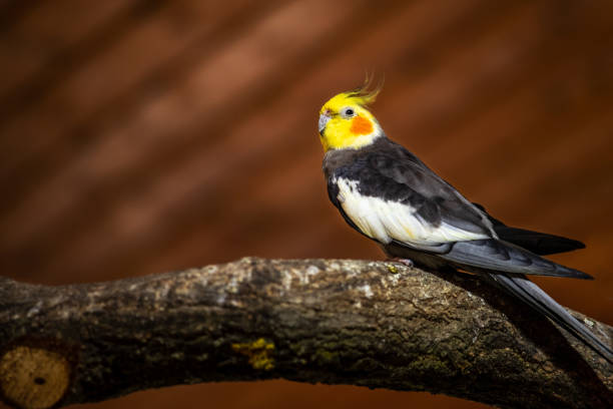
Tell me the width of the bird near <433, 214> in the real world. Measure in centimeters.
I'd put it at 7 centimeters.
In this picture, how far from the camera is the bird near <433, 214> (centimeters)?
It's 59 centimeters away.
